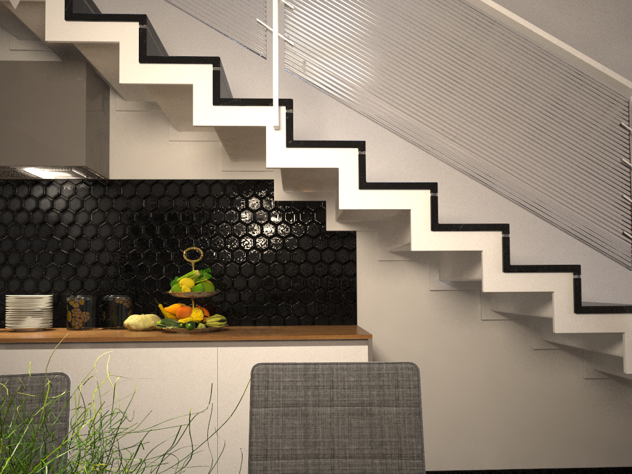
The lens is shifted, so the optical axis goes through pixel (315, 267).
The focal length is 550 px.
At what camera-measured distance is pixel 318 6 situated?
218 cm

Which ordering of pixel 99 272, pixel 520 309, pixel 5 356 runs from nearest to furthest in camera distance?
pixel 5 356 < pixel 520 309 < pixel 99 272

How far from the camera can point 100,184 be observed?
120 inches

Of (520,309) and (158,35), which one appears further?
(158,35)

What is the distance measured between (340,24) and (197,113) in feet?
2.22

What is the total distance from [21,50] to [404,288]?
8.33 ft

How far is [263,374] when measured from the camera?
4.52ft

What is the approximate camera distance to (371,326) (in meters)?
3.10

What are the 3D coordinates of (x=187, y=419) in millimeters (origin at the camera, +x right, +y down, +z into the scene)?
(-572, 680, 2441)

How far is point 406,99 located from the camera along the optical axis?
2187 millimetres

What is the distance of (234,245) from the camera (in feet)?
10.1

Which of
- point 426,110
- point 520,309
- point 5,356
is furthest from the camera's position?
point 520,309

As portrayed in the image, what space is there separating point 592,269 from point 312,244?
5.34 feet

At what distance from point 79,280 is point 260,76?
153 centimetres

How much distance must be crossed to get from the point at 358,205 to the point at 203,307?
1.25 meters

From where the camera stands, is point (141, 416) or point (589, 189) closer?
point (589, 189)

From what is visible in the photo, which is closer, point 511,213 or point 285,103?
point 285,103

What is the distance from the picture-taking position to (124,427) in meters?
2.43

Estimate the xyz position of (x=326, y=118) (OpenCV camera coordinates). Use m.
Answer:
(0.06, -0.85, 3.13)

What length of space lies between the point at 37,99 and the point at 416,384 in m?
2.40

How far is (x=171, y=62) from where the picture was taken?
2.20 m

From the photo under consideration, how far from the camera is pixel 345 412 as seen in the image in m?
1.36

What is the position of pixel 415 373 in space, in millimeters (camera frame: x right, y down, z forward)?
(249, 267, 1375)
